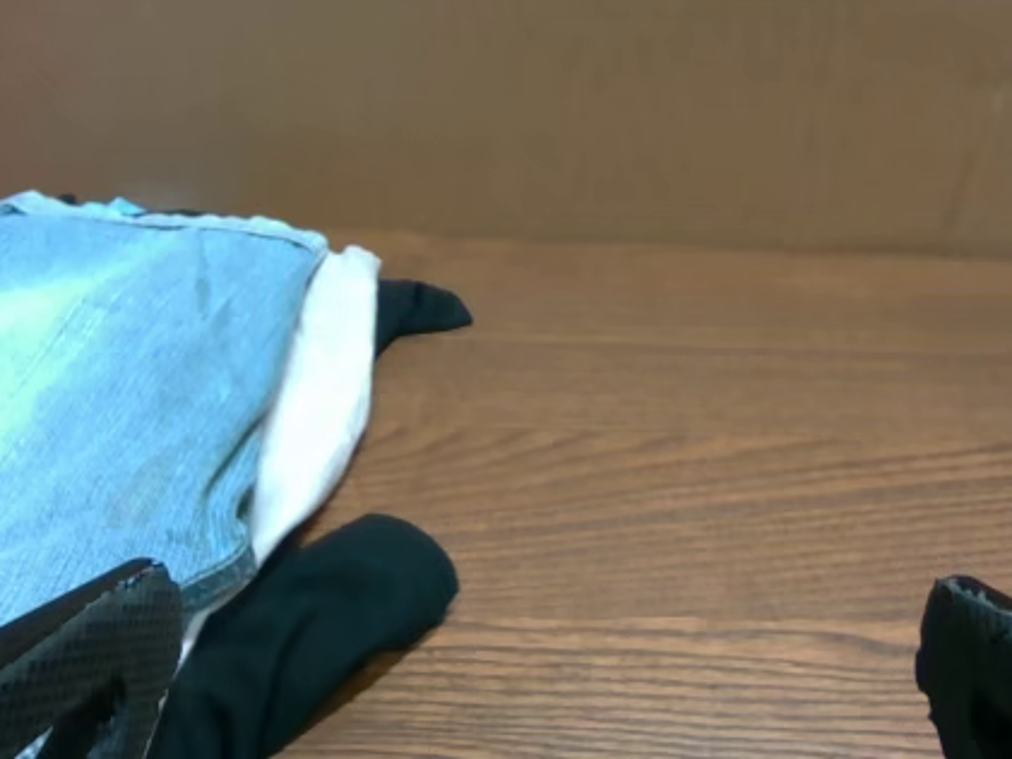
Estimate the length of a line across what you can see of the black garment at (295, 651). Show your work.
Physical size ≈ 4.7 cm
Edges: (246, 590), (330, 695)
Size in pixels = √((330 − 246)² + (695 − 590)²) = 134 px
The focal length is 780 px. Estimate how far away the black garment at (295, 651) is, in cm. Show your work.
Distance = focal length × physical size / size in pixels = 780 × 4.7 / 134 = 27.4 cm
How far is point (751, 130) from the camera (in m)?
0.588
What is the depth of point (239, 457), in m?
0.290
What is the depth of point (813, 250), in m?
0.644
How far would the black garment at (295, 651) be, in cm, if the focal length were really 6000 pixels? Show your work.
Distance = focal length × physical size / size in pixels = 6000 × 4.7 / 134 = 210.4 cm
